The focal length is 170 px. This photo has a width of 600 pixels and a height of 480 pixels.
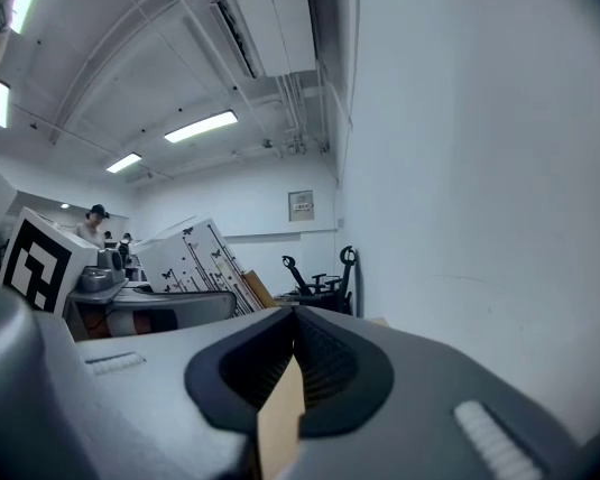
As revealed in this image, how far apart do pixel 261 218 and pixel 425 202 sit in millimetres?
2870

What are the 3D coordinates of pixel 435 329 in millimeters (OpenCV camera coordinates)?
(345, 234, 350)

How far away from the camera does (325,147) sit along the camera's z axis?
9.091ft

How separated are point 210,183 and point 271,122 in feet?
6.196

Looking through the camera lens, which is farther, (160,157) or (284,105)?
(160,157)

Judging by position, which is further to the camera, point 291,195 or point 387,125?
point 291,195

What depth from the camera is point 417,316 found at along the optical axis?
0.454 meters

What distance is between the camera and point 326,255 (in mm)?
2835

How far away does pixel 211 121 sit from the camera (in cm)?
167.7

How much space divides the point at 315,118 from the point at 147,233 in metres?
4.854

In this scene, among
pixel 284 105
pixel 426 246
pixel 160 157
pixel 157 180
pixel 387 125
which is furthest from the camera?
pixel 157 180

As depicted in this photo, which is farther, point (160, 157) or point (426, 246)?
point (160, 157)

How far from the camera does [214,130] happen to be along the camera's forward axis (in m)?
2.373

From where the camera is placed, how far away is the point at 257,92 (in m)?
1.732

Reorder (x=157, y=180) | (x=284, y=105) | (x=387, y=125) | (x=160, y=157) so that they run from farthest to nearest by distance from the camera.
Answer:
(x=157, y=180) > (x=160, y=157) > (x=284, y=105) > (x=387, y=125)

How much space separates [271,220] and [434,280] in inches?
110.75

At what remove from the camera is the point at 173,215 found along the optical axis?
3.428 meters

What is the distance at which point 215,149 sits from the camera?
283.6 centimetres

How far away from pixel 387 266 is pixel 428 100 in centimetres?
67.4

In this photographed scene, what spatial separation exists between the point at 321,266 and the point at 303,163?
1869 millimetres

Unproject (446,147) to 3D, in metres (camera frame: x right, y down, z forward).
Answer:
(0.310, -0.186, 0.262)

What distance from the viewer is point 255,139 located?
8.819 feet

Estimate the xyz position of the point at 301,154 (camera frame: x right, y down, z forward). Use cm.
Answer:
(2.6, -159.1, 292.7)
